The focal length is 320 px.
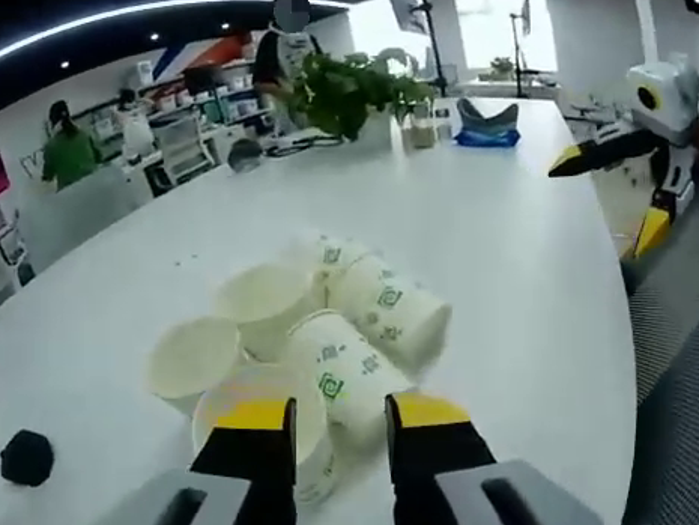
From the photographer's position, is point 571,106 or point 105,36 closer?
point 105,36

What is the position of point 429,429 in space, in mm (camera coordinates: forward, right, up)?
(83, 24, -49)

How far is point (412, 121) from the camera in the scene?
2.576 ft

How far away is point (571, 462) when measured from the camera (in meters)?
0.145

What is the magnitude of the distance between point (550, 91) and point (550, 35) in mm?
2259

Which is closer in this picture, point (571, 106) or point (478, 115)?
point (478, 115)

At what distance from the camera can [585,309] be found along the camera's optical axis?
0.252 meters

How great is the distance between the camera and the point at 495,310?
28.5cm

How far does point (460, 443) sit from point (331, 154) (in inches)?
35.84

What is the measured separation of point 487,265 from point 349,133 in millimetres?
582

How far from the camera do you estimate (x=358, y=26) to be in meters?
4.805

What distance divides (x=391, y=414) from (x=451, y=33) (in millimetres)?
6034

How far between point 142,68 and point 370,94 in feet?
16.901

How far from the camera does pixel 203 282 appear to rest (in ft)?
1.387

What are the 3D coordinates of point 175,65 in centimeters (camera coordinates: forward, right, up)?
(417.4, -304.1, 341.7)

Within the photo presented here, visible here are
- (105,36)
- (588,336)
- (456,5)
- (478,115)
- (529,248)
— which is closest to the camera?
(588,336)

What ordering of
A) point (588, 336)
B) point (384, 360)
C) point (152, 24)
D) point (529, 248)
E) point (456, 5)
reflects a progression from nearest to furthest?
point (384, 360) → point (588, 336) → point (529, 248) → point (152, 24) → point (456, 5)

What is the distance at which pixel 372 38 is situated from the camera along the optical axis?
4800mm

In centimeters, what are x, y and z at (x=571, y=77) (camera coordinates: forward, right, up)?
(342.7, 351.3, 280.7)

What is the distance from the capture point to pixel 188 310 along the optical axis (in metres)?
0.370

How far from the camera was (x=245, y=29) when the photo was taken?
4.792 meters

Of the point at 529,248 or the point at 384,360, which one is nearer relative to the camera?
the point at 384,360

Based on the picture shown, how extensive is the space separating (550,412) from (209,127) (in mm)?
3931
